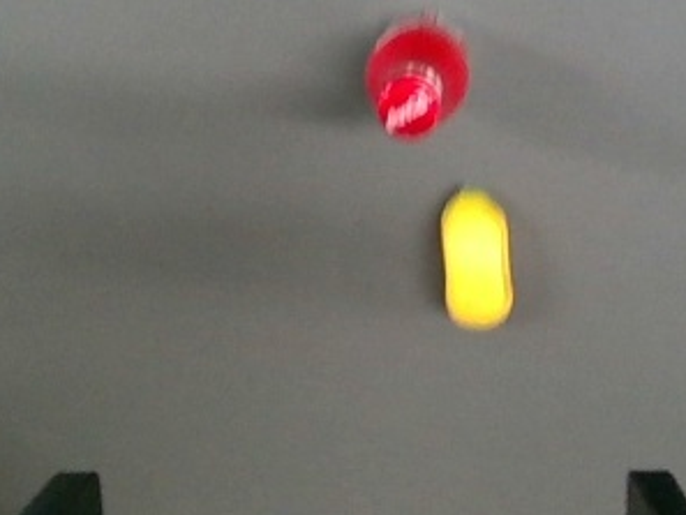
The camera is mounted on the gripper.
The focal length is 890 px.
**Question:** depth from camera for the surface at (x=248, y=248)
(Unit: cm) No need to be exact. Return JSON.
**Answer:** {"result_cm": 58}

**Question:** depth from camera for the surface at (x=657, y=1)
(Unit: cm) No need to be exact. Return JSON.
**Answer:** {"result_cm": 50}

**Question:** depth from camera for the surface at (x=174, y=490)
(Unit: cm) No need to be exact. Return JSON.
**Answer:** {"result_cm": 66}

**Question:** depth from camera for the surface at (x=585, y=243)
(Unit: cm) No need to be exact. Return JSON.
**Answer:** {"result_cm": 56}

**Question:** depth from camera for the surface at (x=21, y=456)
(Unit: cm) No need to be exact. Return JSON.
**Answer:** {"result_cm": 66}

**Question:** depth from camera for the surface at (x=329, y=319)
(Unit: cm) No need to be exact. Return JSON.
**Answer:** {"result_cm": 60}

